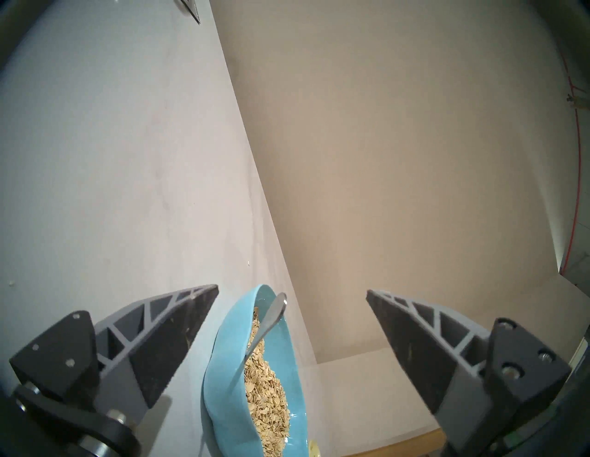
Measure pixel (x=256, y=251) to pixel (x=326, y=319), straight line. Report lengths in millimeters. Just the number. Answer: 935
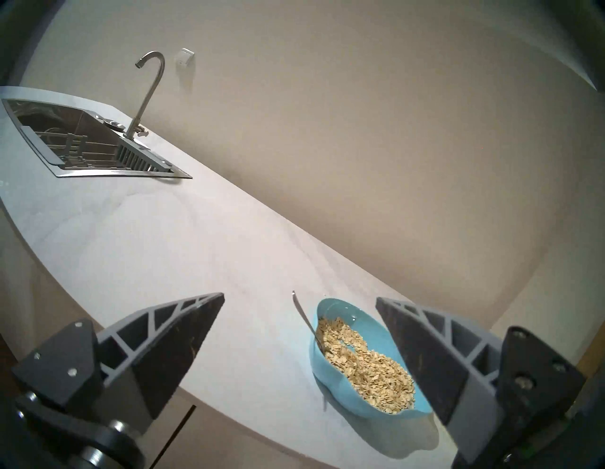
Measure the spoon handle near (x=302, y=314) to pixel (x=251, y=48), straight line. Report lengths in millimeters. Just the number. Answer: 1145
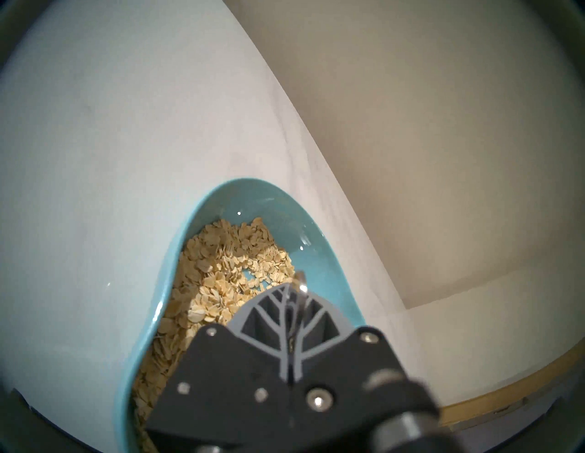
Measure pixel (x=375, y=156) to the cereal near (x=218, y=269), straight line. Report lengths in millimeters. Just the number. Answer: 846
